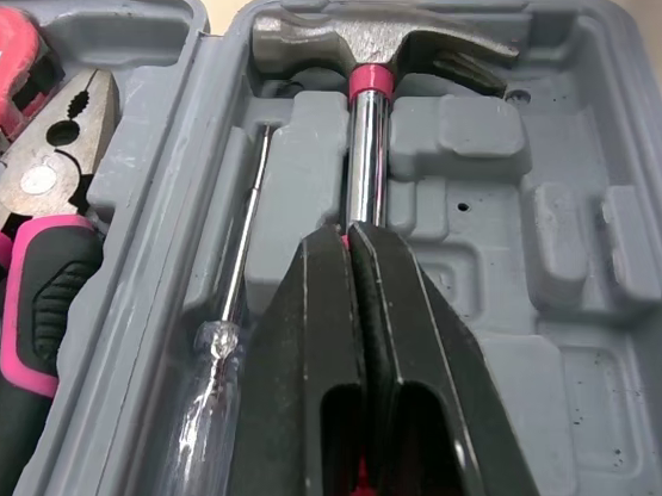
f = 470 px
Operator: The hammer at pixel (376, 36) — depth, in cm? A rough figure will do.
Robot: Close to 13 centimetres.
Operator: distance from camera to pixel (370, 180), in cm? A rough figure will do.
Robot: Somewhere near 11 centimetres.
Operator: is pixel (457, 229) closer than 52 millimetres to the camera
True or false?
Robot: false
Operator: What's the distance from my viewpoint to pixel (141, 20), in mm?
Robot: That's 153 millimetres.
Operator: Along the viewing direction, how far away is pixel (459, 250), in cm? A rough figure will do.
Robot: I'd say 11 centimetres.
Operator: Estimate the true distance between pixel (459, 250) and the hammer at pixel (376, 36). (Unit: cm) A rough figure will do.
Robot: It comes to 6 centimetres.
